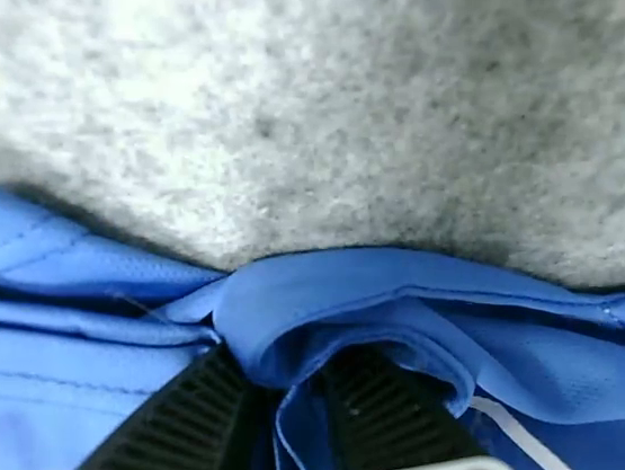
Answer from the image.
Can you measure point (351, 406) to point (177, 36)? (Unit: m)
0.073 metres
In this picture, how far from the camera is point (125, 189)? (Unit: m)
0.110 metres
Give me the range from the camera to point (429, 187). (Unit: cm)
11.2 centimetres
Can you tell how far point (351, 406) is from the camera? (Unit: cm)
9.7 centimetres
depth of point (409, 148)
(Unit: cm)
10.4 centimetres
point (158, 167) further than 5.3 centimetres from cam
Yes
